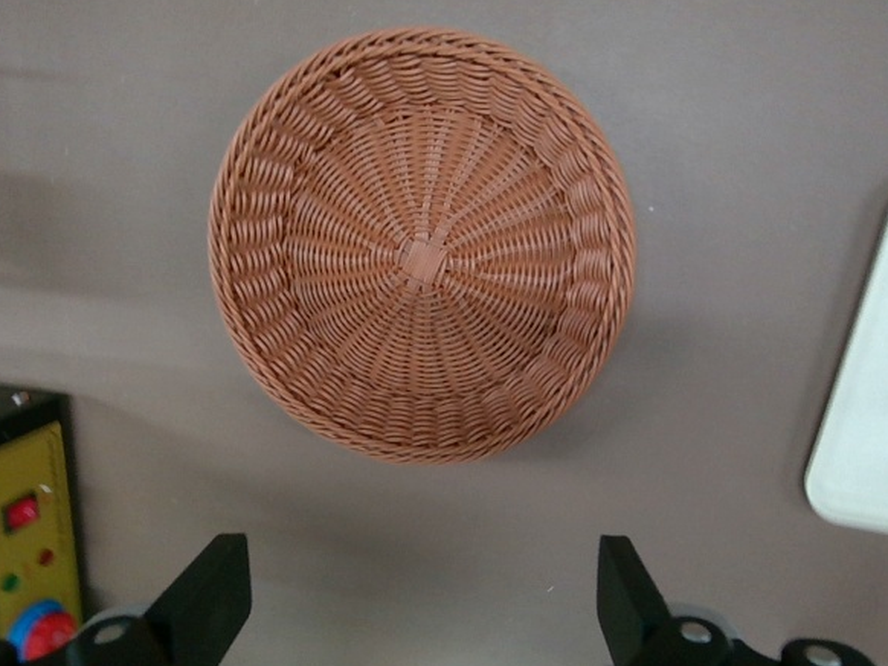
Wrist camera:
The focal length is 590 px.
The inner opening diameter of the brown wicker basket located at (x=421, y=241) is 0.274m.
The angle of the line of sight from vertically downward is 16 degrees.
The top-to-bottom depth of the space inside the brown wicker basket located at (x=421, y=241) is 0.043m.
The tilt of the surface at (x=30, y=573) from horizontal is 89 degrees.
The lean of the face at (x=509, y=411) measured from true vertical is 32 degrees.
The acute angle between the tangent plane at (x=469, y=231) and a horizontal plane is 1 degree.
